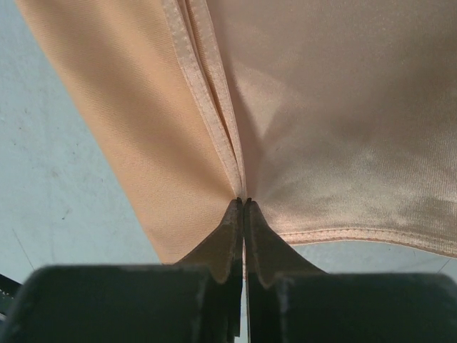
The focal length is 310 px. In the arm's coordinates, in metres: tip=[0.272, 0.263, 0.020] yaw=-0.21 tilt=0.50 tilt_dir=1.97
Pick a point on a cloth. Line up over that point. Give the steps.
Cloth: at (334, 101)
Spot straight below the gripper: (248, 199)
Offset right in the picture ≈ 0.036 m
Offset up in the picture ≈ 0.053 m
Picture right, in the arm's axes = (cos(yaw), sin(yaw)) = (cos(-0.21), sin(-0.21)) = (0.978, -0.208)
Picture up, in the arm's axes = (-sin(yaw), cos(yaw)) = (0.208, 0.978)
Move = offset right × picture right + offset up × picture up = 0.036 × (0.978, -0.208) + 0.053 × (0.208, 0.978) = (0.046, 0.044) m
New position = tip + move = (0.272, 0.263) + (0.046, 0.044) = (0.318, 0.307) m
Distance to move = √(0.046² + 0.044²) = 0.064 m
Lined up before moving (within 0.02 m)? 0.064 ≥ 0.02, so no
